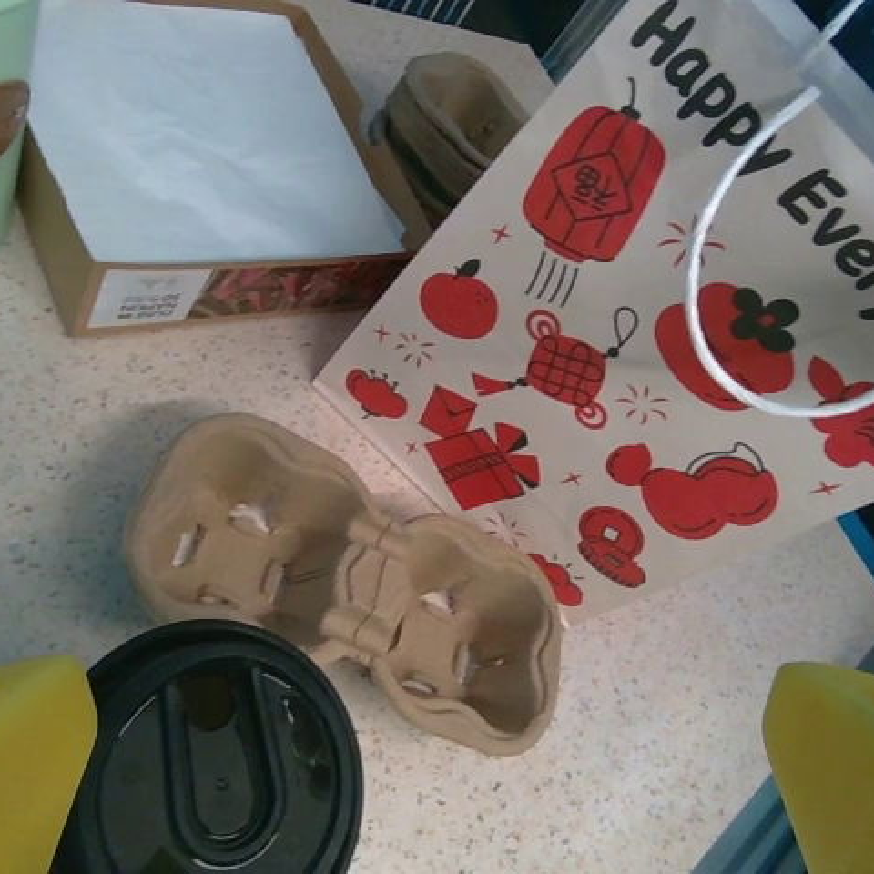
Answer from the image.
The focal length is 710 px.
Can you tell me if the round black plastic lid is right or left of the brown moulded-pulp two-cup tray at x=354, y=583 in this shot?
left

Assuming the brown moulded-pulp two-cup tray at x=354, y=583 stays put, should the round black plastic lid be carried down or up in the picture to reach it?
up

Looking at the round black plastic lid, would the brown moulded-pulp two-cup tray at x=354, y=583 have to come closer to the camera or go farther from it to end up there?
closer

